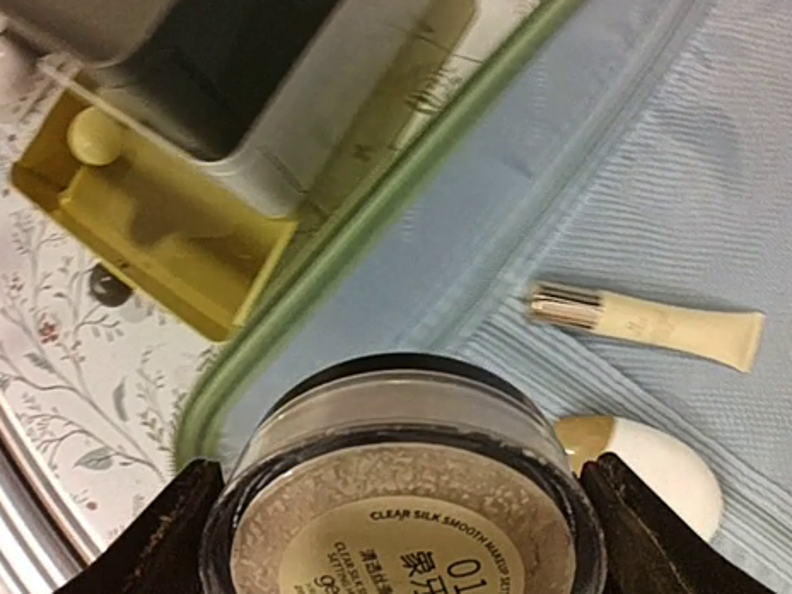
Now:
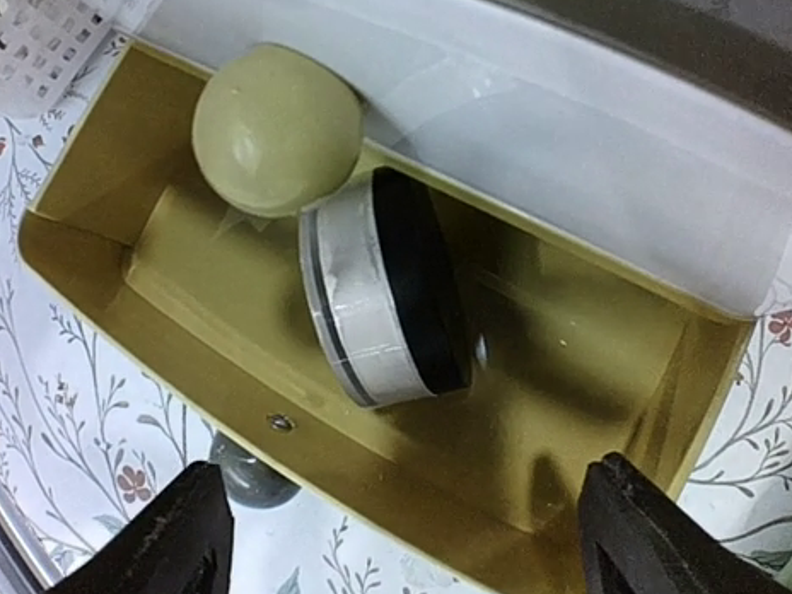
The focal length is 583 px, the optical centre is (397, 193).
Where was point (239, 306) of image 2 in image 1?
[110, 230]
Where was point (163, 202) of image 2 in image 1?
[78, 175]
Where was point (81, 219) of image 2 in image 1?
[33, 180]
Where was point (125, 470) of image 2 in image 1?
[45, 324]
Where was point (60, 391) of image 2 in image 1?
[14, 282]
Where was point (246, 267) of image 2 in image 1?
[115, 209]
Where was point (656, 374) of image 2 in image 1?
hidden
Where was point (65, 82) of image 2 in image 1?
[30, 103]
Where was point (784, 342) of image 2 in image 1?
hidden
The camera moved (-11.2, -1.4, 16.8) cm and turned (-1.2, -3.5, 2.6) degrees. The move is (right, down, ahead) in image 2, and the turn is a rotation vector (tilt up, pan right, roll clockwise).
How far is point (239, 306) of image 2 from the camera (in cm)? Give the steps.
Match in image 1: (110, 230)
Lens distortion: too large to triangulate
Depth by eye ≈ 19.4 cm
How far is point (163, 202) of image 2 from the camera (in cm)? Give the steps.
Match in image 1: (78, 175)
Lens distortion: too large to triangulate
Depth by eye ≈ 21.2 cm
